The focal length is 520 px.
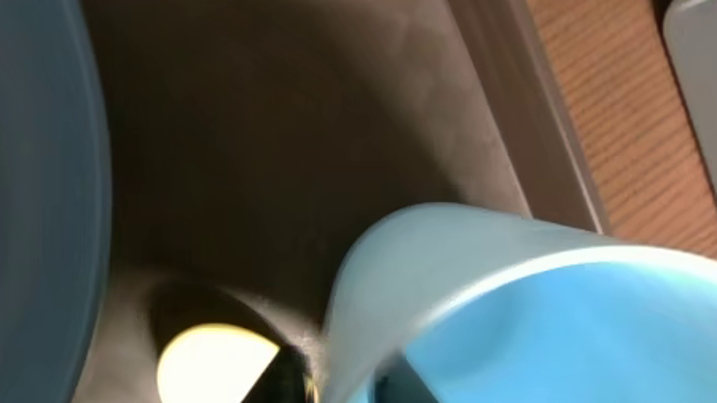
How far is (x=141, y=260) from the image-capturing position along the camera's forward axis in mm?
132

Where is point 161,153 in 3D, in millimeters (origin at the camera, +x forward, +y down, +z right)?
(132, -12, -51)

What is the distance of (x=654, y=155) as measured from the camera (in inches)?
7.21

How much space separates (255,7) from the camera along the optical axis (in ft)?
0.450

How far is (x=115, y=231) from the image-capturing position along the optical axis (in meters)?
0.129

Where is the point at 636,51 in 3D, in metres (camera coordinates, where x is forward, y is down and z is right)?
(0.179, -0.051, 0.095)

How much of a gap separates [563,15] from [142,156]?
0.137 metres

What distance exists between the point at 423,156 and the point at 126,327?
9.4 cm

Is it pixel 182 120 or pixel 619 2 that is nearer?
pixel 182 120

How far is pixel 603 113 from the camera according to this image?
6.91 inches

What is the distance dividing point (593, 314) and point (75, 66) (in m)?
0.114

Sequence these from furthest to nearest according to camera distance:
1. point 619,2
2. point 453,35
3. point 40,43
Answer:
point 619,2 → point 453,35 → point 40,43

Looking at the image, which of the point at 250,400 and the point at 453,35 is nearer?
the point at 250,400

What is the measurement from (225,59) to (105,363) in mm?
85

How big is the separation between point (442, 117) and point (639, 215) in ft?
0.270

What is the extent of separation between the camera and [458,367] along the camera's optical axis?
0.138 m

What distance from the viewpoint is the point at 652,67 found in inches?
7.13

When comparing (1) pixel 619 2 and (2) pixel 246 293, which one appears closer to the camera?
(2) pixel 246 293

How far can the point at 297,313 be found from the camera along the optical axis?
145 millimetres

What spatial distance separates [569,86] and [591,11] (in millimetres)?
27

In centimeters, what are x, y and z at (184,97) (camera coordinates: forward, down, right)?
(13.3, -2.7, -4.6)

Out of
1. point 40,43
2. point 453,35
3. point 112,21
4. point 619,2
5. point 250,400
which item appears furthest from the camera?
point 619,2

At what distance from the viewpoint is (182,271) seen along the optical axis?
135 millimetres
